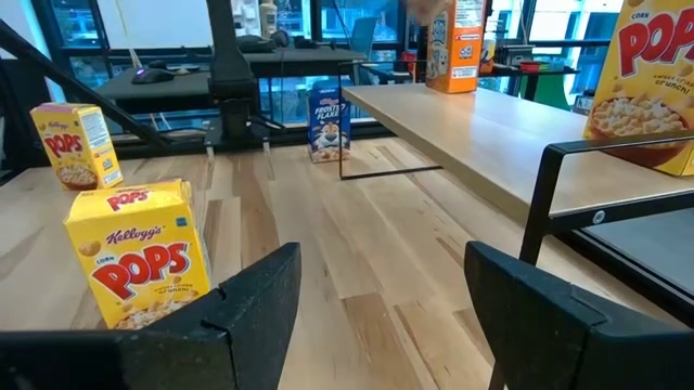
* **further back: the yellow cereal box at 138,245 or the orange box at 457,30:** orange box
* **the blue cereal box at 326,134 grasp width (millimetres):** 74
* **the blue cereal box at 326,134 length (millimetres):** 128
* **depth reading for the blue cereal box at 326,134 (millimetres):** 636
